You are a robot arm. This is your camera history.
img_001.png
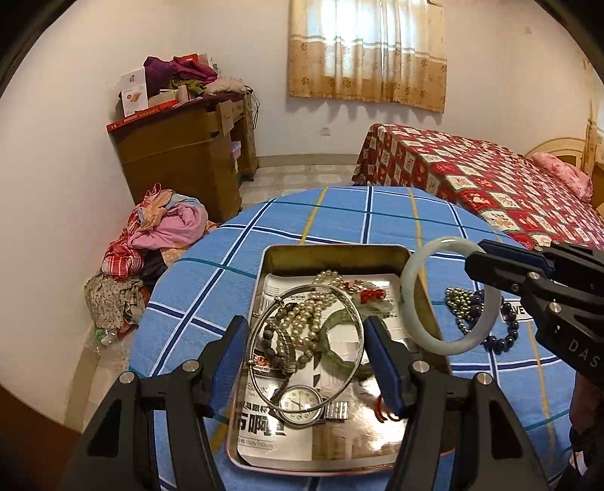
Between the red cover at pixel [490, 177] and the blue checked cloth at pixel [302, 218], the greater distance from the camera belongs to the red cover.
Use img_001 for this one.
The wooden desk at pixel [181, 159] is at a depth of 36.9 inches.
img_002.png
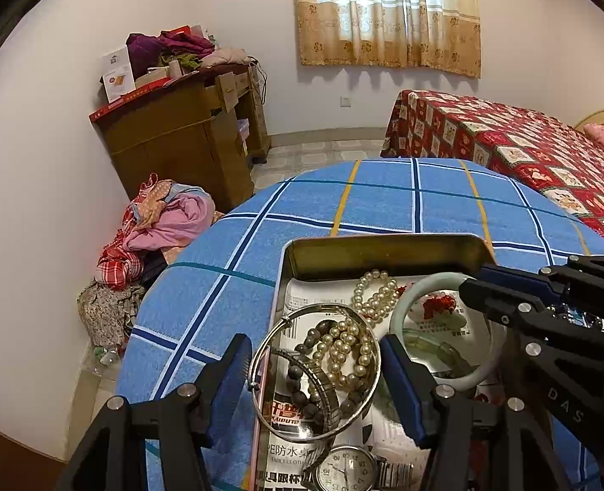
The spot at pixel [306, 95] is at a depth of 72.3 inches.
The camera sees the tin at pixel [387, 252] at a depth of 7.2 inches.
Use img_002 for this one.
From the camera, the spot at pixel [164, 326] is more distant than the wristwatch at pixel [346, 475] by 3.3 inches.
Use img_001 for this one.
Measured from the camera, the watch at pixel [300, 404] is 6.0 inches away.
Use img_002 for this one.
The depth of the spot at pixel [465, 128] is 22.8 inches.
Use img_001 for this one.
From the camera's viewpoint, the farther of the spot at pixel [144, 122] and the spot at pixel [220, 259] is the spot at pixel [144, 122].
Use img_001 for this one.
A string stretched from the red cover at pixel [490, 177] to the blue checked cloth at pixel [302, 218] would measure 26.8 inches.
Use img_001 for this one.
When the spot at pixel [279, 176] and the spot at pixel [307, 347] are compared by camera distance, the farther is the spot at pixel [279, 176].
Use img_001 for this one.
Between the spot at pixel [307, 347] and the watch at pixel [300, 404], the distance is 2.0 inches.
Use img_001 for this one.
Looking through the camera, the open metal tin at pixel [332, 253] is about 9.4 inches away.
